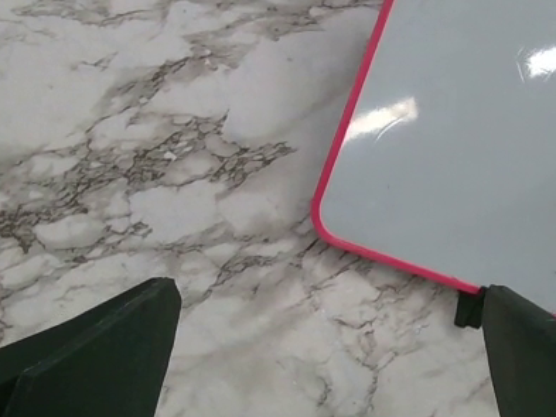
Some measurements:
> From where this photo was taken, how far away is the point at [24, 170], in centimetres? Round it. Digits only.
38
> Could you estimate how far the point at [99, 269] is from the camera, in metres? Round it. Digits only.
0.37
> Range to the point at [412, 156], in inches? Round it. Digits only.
15
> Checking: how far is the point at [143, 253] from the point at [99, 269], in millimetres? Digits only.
28
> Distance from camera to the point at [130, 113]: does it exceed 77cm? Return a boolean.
False
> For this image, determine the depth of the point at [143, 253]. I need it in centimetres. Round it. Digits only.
37
